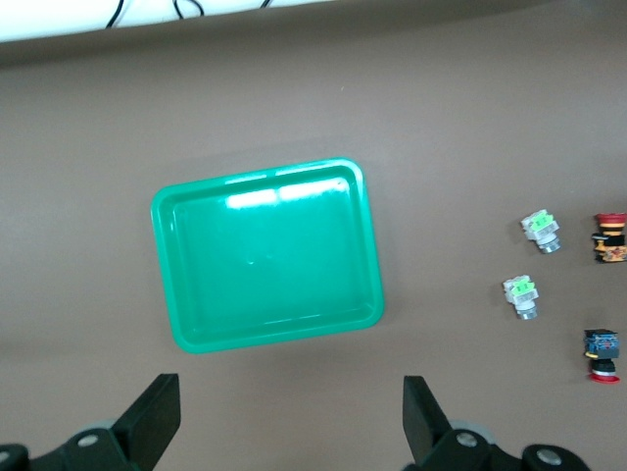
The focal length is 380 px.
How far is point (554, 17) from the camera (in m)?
0.588
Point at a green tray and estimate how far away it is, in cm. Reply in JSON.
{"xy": [266, 252], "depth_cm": 61.0}
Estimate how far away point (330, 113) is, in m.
0.601
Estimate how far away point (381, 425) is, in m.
0.616
